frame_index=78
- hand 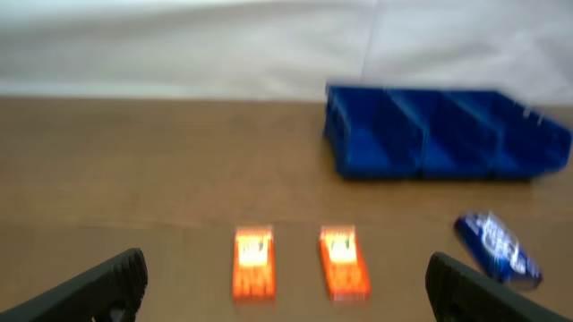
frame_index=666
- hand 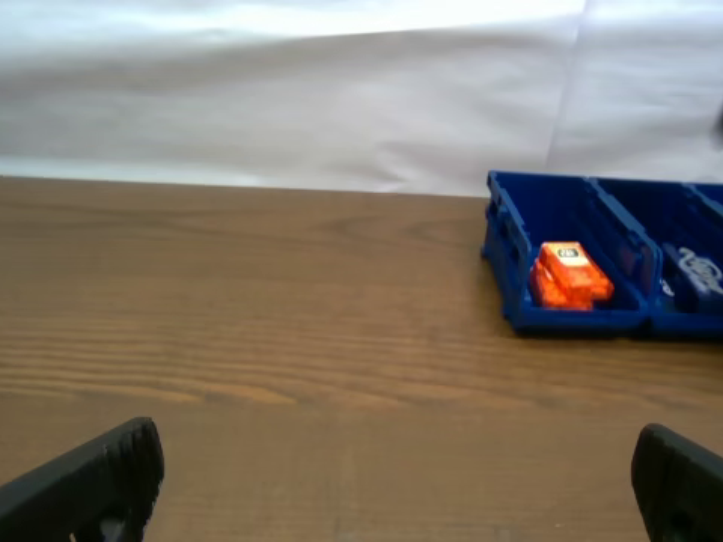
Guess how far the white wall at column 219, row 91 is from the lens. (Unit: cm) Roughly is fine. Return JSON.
{"estimate_cm": 54}

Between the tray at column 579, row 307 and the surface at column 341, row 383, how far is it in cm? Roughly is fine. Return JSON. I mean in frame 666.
{"estimate_cm": 19}

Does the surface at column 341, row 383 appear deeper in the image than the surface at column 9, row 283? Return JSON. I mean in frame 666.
{"estimate": false}

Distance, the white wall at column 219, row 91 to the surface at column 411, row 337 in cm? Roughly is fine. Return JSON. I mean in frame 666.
{"estimate_cm": 36}

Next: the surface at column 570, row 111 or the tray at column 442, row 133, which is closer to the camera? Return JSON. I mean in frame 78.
{"estimate": "tray at column 442, row 133"}

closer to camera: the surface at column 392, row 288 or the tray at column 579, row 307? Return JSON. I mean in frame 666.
{"estimate": "tray at column 579, row 307"}

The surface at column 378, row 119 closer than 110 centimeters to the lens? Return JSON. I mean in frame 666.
{"estimate": true}

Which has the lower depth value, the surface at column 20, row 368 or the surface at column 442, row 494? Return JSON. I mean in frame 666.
{"estimate": "surface at column 442, row 494"}

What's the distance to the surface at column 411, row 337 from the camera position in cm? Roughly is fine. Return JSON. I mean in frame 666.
{"estimate_cm": 38}

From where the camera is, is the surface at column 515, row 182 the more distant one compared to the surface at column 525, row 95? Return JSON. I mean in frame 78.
{"estimate": false}

